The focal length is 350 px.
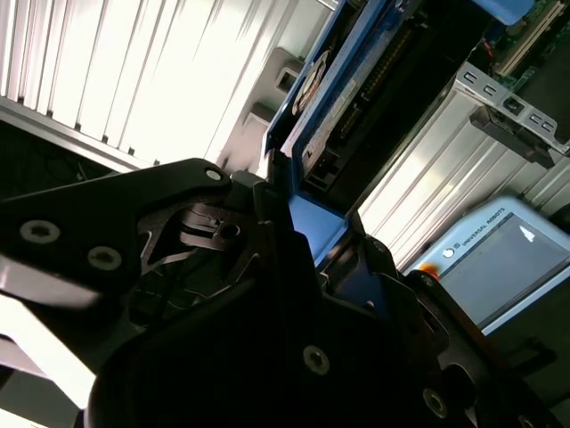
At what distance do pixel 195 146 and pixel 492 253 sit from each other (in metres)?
0.50

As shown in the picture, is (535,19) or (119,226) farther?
(535,19)

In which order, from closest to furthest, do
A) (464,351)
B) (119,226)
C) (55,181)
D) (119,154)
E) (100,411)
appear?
(100,411), (119,226), (464,351), (119,154), (55,181)

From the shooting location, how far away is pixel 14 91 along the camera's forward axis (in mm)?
483

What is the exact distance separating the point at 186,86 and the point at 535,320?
2151 millimetres

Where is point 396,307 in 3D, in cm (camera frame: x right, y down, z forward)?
(3.0, 2.6, 9.5)

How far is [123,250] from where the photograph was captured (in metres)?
0.07

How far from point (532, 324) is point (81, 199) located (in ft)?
7.67

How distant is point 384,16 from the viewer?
0.12 metres

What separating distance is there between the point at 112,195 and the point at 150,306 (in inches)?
78.17

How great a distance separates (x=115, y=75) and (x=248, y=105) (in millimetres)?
182

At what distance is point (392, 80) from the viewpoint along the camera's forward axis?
116 mm

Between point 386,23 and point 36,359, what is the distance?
0.14 meters

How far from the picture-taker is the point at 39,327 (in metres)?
0.06

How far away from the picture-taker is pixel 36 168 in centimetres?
145.8

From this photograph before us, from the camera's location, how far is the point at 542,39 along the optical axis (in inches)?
16.26

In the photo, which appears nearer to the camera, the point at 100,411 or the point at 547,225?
the point at 100,411

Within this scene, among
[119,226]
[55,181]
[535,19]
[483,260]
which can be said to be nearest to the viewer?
[119,226]

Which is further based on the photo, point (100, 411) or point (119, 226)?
point (119, 226)

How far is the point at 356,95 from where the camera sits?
0.12 meters

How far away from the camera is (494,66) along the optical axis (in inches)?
16.86

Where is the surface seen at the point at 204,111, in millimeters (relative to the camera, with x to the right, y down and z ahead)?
(-111, -141, 491)

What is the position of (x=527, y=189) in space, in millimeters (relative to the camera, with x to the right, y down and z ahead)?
(378, -35, 541)
